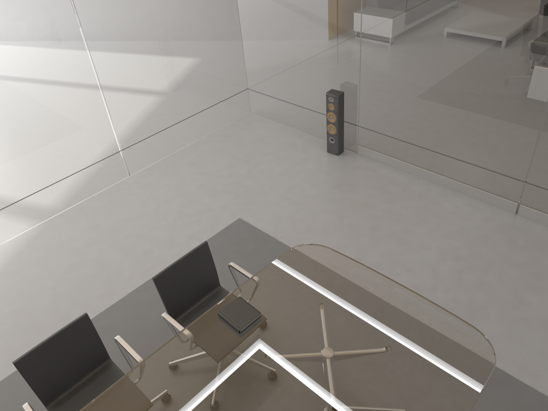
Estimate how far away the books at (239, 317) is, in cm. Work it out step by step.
Edge pixels: (228, 304), (251, 324)
Physical size ≈ 17.3 cm
Size in pixels = √((251 − 228)² + (324 − 304)²) = 30 px
Focal length ≈ 470 px
Depth = focal length × physical size / size in pixels = 470 × 17.3 / 30 = 271.0 cm
